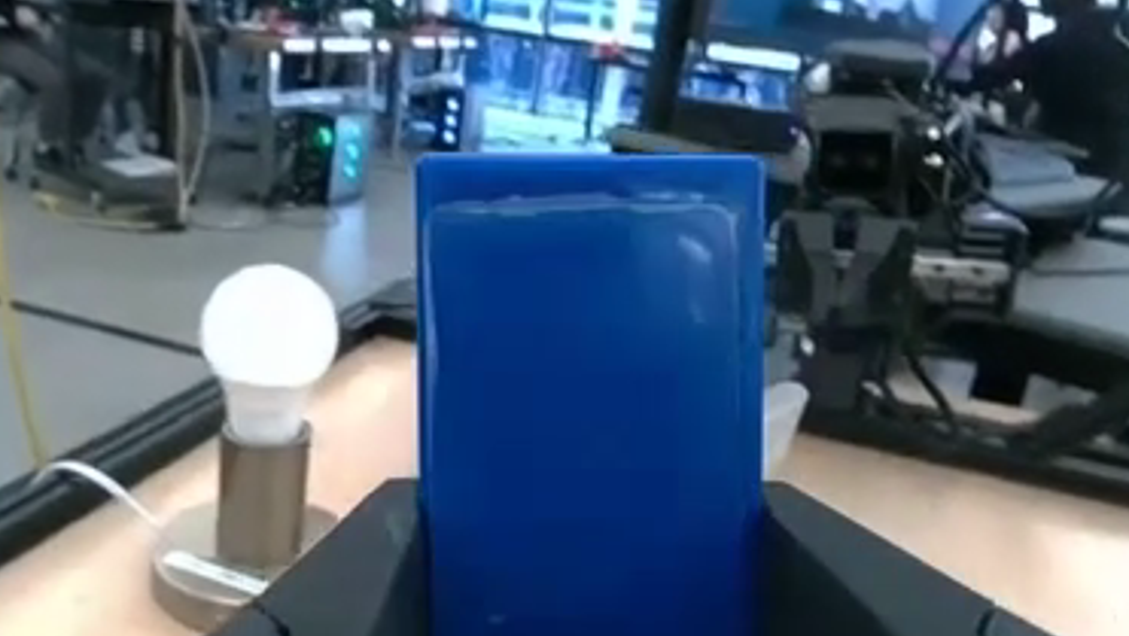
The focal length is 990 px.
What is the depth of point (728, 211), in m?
0.097
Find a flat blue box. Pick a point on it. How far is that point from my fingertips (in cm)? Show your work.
Where the fingertips would meet: at (583, 517), depth: about 11.0 cm
Flat blue box: at (594, 457), depth: about 9.7 cm
Forward = object depth - fingertip depth = 9.7 - 11.0 = -1.3 cm
Right of the fingertips: about 0.0 cm
Down from the fingertips: about -0.8 cm
Straight-line distance = sqrt(forward^2 + right^2 + down^2) = sqrt((-1.3)^2 + 0.0^2 + (-0.8)^2) = 1.5 cm
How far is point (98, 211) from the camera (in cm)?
417.0
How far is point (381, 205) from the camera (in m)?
5.006
